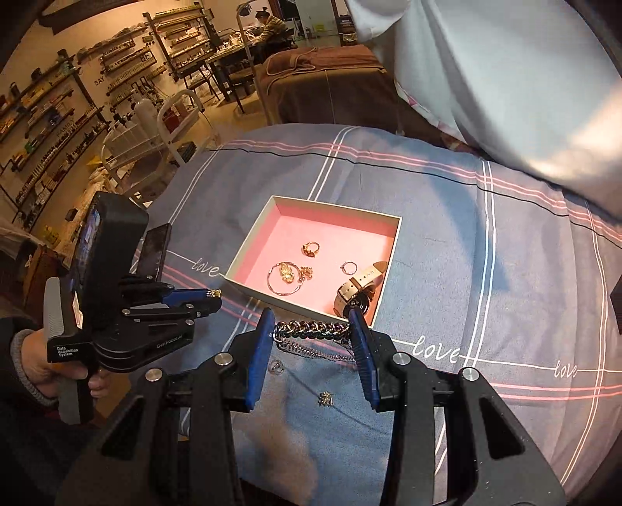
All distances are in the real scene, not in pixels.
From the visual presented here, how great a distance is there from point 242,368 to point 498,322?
327mm

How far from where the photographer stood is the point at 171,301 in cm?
20.2

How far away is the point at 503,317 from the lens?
0.239 m

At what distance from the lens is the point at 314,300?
1.026 ft

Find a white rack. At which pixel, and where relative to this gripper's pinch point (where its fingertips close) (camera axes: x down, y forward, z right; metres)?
(171,129), offset (-0.539, 0.636, -0.568)

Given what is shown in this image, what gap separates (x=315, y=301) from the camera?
31.2 centimetres

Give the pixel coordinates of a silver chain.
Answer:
[311, 329]

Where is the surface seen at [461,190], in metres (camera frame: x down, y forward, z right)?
(-0.104, 0.340, 0.258)

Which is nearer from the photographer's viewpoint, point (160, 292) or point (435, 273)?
point (160, 292)

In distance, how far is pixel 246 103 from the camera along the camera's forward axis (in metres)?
2.450

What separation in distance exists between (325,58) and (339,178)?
972 millimetres

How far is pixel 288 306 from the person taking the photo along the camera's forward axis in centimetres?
29.0

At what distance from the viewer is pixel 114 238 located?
10.1 centimetres

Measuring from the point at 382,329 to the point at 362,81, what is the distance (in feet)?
3.479

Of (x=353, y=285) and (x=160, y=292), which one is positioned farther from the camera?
(x=353, y=285)

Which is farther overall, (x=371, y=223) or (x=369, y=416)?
(x=371, y=223)

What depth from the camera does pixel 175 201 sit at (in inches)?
19.56

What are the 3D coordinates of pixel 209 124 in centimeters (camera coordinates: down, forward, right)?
(-66.2, 104.2, -52.3)

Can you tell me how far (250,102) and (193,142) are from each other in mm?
1813
